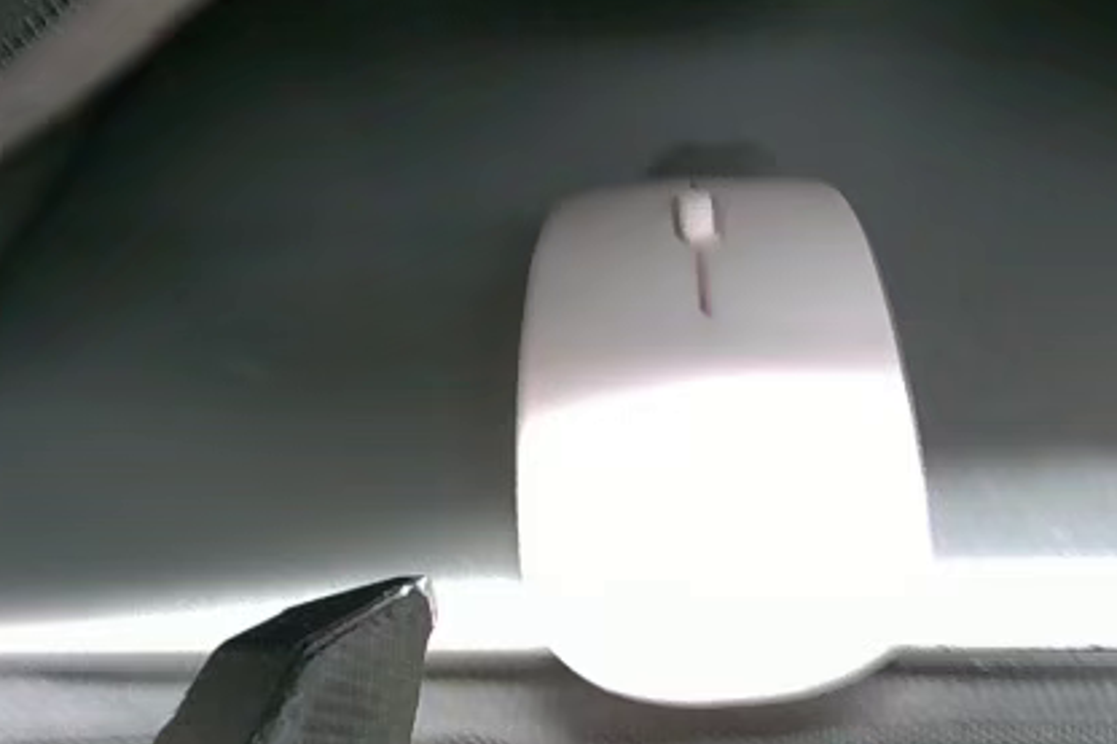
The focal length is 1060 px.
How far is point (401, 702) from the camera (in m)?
0.093
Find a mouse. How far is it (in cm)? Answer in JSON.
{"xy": [718, 428], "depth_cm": 13.4}
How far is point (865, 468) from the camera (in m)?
0.131
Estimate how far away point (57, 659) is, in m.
0.151
